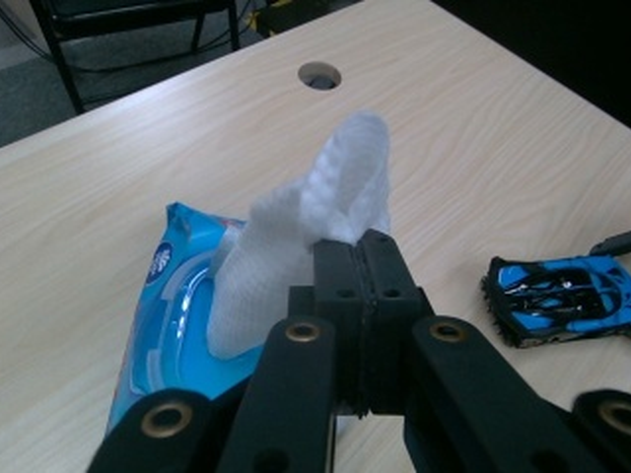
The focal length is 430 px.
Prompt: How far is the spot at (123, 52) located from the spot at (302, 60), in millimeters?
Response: About 1126mm.

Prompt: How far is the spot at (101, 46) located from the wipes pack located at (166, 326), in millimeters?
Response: About 1452mm.

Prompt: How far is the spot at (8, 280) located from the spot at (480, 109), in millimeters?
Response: About 482mm.

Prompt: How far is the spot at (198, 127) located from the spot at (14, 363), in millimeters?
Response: About 247mm.

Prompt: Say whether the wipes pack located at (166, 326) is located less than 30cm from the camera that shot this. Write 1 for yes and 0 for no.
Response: 1

